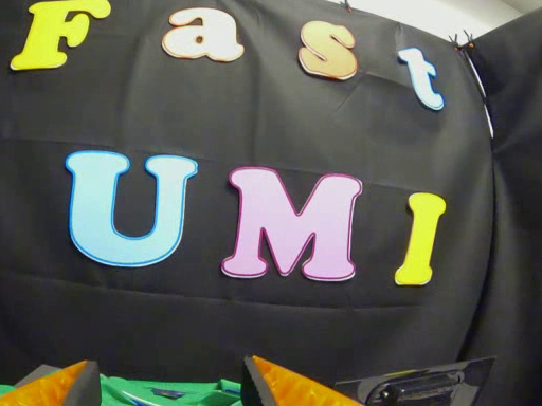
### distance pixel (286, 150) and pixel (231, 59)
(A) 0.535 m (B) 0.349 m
B

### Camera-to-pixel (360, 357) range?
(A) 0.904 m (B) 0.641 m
A

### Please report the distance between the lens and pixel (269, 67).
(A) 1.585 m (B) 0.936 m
B

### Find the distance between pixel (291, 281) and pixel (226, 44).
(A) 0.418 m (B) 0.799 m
B

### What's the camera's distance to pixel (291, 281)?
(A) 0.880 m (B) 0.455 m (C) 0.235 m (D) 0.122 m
A

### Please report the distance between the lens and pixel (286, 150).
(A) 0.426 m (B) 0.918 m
B

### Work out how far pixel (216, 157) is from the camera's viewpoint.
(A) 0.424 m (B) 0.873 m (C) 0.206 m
B

